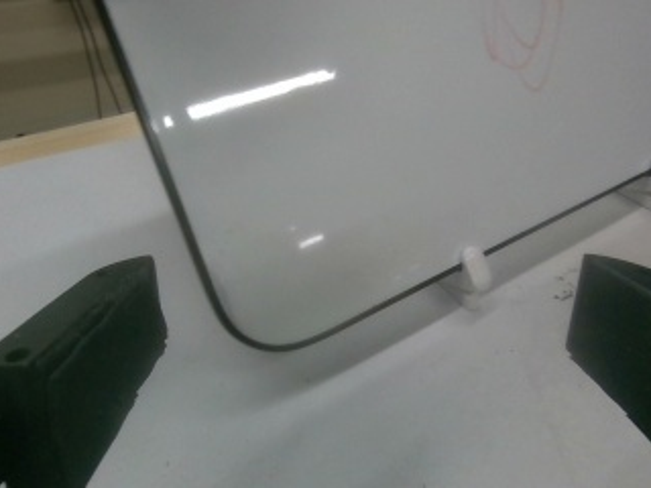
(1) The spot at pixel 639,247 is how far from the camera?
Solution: 27.3 cm.
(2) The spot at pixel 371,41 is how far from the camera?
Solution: 20.8 cm.
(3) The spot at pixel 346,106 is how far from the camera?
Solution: 20.1 cm.
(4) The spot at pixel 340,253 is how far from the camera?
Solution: 19.7 cm.
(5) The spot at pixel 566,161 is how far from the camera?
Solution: 25.5 cm.
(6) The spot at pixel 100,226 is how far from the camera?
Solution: 28.2 cm.
